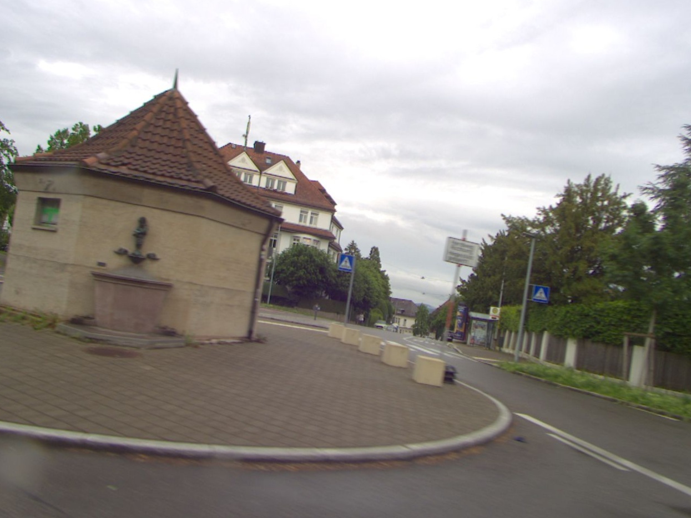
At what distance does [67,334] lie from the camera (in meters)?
8.24

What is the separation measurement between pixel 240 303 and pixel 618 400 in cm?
1078

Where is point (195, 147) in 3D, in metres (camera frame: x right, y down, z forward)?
(-2.99, -2.13, 10.93)

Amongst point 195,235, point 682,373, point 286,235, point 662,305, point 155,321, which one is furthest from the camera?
point 286,235

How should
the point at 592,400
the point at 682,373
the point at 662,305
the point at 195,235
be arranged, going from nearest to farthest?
the point at 195,235
the point at 592,400
the point at 662,305
the point at 682,373

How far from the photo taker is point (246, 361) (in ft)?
28.2

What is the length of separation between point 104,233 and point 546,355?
2165cm

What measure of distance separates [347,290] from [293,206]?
1146 centimetres

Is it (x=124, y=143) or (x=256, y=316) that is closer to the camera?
(x=124, y=143)

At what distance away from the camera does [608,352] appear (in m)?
21.8

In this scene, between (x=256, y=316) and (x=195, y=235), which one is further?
(x=256, y=316)

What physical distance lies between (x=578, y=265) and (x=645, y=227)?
7.03 metres

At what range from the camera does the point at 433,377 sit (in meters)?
9.88

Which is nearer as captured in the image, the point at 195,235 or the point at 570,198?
the point at 195,235

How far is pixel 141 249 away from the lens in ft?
30.2

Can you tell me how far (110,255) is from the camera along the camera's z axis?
30.1ft

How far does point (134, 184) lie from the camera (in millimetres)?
9182

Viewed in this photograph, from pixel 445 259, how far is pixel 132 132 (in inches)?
256

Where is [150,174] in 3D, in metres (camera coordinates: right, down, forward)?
(-3.35, -1.40, 9.39)

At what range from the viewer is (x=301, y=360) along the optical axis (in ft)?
31.8

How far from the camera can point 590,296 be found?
23.0m

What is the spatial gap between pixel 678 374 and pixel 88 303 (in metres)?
20.0

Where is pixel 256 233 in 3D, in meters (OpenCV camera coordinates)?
(-1.78, -0.48, 10.87)
